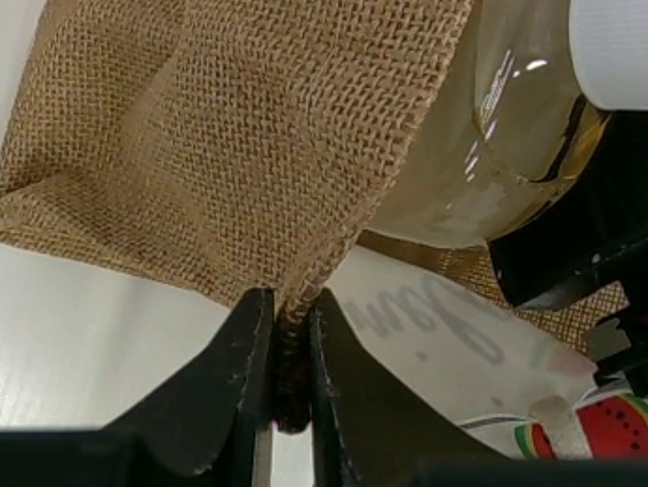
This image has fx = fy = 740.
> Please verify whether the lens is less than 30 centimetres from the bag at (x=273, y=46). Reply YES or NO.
YES
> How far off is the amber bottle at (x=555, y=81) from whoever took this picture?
approximately 13.0 centimetres
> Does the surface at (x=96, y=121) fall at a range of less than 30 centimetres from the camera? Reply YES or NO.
YES
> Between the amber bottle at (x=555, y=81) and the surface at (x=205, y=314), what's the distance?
approximately 17.9 centimetres
